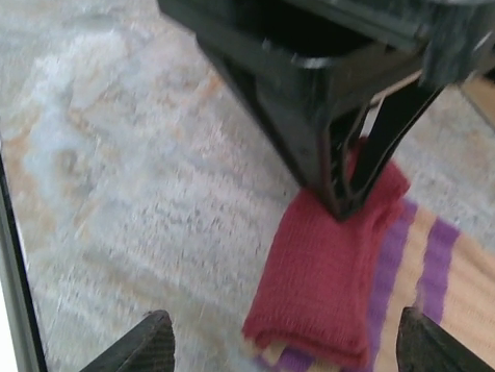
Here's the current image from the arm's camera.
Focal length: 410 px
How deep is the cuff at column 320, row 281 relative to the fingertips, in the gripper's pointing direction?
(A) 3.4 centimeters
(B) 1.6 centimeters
(A)
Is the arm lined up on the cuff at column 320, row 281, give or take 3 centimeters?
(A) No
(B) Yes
(B)
